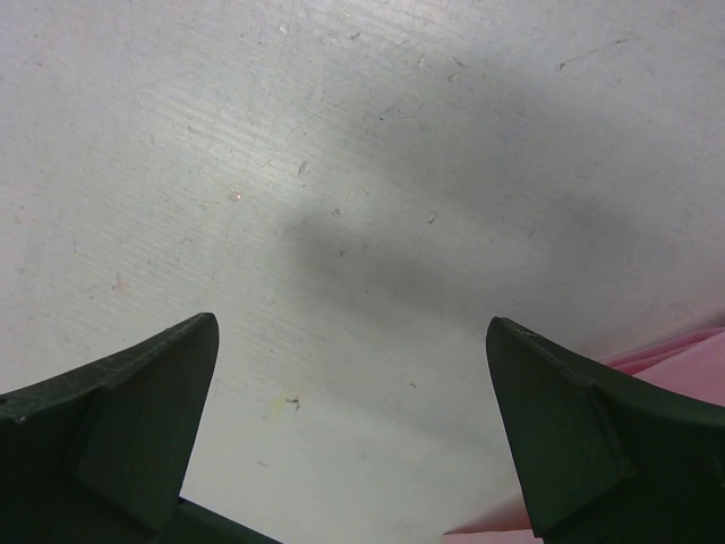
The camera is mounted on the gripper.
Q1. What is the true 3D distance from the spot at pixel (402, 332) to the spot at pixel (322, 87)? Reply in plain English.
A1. The 3D distance between the spot at pixel (402, 332) and the spot at pixel (322, 87) comes to 105 mm.

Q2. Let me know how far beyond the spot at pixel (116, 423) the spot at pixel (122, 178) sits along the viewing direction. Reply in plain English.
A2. The spot at pixel (122, 178) is farther from the camera than the spot at pixel (116, 423) by 101 mm.

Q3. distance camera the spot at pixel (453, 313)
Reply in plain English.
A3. Measured from the camera, the spot at pixel (453, 313) is 190 mm away.

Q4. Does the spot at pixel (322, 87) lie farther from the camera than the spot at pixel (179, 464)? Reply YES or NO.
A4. YES

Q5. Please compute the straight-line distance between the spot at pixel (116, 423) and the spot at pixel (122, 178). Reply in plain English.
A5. Going straight from the spot at pixel (116, 423) to the spot at pixel (122, 178) covers 133 mm.

